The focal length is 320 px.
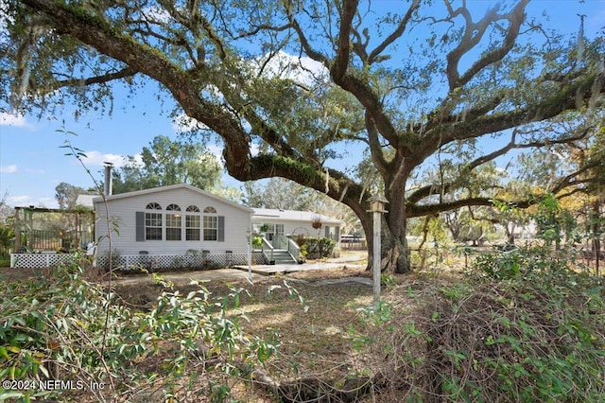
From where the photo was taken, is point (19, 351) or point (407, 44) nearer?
point (19, 351)

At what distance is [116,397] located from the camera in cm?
183

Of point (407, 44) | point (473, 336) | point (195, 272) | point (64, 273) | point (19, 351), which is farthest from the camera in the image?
point (195, 272)

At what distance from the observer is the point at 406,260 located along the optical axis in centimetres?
1121

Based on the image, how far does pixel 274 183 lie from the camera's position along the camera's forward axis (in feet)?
136

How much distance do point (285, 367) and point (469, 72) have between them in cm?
975

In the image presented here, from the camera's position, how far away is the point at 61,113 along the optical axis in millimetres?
9219

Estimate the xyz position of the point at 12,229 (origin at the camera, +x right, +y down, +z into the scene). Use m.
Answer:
(-2.38, 0.23, 2.64)

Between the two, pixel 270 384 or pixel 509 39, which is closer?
pixel 270 384

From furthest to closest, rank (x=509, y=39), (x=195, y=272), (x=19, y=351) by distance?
(x=195, y=272) > (x=509, y=39) > (x=19, y=351)

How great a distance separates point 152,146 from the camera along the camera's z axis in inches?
1113

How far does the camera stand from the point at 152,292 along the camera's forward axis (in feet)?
24.3

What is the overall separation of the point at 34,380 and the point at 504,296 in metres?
2.73

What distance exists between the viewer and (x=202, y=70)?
315 inches

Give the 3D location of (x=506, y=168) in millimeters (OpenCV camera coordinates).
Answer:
(7902, -1265, 12477)

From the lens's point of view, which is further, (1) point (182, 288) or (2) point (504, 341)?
(1) point (182, 288)

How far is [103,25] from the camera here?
6.27 m

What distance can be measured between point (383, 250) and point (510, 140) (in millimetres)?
5280

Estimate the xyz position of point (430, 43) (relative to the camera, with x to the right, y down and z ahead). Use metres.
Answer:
(3.81, -4.68, 9.57)

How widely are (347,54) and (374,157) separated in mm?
4638

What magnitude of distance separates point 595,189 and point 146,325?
13.0 metres

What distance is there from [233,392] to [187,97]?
239 inches

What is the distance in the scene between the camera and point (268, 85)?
8297mm
